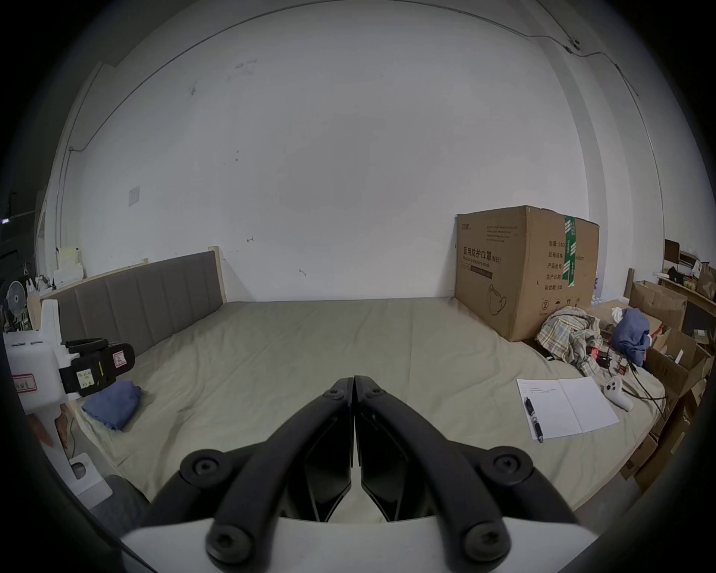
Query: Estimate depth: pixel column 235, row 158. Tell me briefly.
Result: Roughly 106.9 cm from the viewpoint.
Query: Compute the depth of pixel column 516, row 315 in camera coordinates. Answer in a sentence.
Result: The depth is 62.9 cm.
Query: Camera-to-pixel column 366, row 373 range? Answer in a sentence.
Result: The camera is 56.2 cm from pixel column 366, row 373.
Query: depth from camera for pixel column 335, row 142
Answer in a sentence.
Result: The depth is 103.8 cm.
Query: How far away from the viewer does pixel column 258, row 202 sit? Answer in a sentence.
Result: I'd say 114.4 cm.
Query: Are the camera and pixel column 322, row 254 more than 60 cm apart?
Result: Yes
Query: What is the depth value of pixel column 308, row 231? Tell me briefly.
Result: Estimated at 118.0 cm.
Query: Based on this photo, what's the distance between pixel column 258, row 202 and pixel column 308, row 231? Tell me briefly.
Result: About 37.6 cm, straight-line.
